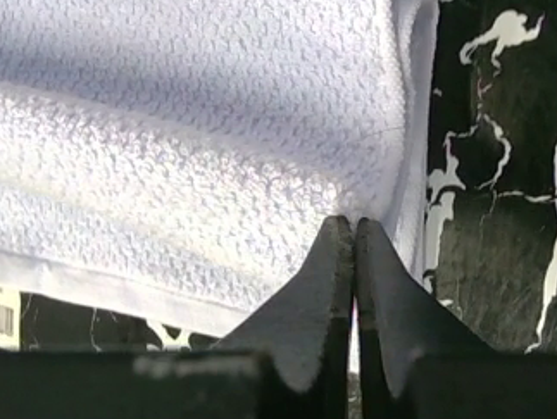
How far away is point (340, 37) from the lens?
0.495ft

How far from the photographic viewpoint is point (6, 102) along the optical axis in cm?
19.7

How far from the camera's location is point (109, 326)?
0.269 meters

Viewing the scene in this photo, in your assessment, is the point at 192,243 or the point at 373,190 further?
the point at 192,243

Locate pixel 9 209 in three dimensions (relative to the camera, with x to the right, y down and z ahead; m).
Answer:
(-0.091, -0.001, 0.243)

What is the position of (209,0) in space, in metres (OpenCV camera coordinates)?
(-0.017, -0.052, 0.169)

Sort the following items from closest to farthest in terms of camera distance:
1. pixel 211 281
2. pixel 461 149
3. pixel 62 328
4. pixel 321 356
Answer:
pixel 321 356 → pixel 461 149 → pixel 211 281 → pixel 62 328

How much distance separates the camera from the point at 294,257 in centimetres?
16.6

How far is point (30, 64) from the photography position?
0.203 meters

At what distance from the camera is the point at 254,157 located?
0.167 meters

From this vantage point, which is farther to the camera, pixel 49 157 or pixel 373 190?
pixel 49 157

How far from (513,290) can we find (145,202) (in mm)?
103

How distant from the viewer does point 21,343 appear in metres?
0.298

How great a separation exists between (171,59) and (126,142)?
0.97 inches

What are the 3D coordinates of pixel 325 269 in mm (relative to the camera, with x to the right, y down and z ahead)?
(8, 10, 113)

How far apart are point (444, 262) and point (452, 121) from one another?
0.041 meters

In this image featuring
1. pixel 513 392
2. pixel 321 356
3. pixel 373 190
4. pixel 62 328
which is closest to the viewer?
pixel 513 392

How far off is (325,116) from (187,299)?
0.288 ft

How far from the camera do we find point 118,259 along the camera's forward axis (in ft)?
0.740

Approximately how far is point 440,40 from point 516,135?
3.4 centimetres

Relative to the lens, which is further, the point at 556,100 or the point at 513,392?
the point at 556,100

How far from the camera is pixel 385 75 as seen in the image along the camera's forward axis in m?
0.148

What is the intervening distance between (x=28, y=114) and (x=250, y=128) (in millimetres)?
66
